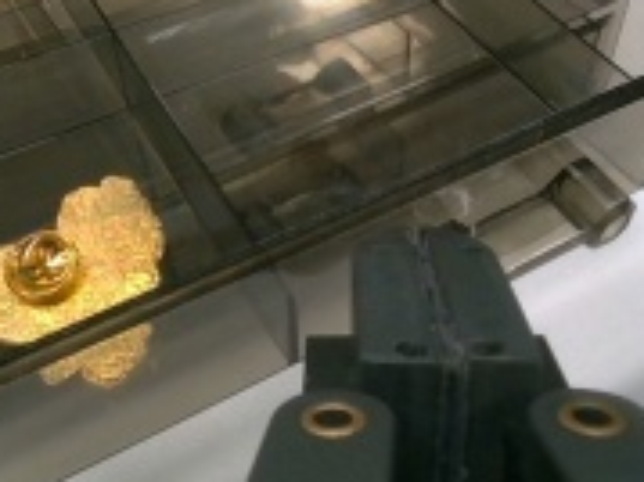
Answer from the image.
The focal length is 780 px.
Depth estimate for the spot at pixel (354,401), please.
Roughly 73 millimeters
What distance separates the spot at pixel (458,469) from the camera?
Roughly 80 millimeters
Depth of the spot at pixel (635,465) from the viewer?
Roughly 64 millimeters
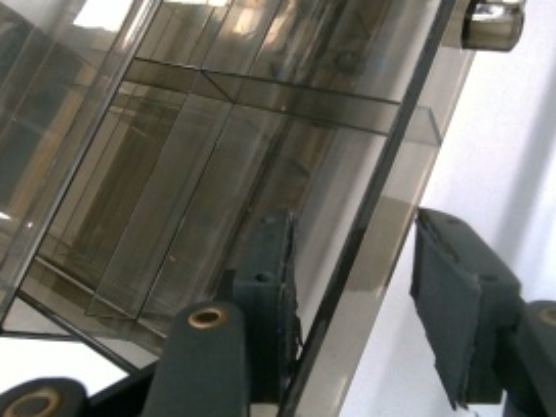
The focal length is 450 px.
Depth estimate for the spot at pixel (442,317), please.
Roughly 83 millimeters
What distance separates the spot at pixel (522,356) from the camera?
Roughly 64 millimeters
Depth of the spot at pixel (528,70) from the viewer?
Roughly 170 millimeters
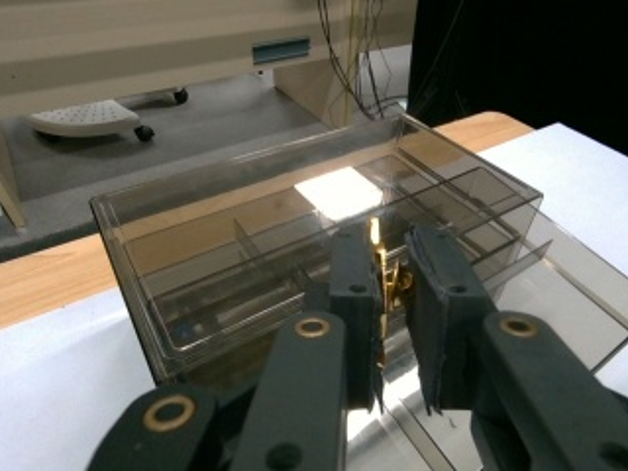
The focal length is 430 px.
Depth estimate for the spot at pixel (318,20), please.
Roughly 1441 millimeters
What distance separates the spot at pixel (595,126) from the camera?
Roughly 1022 millimeters
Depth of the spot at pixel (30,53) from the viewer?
Roughly 1099 millimeters
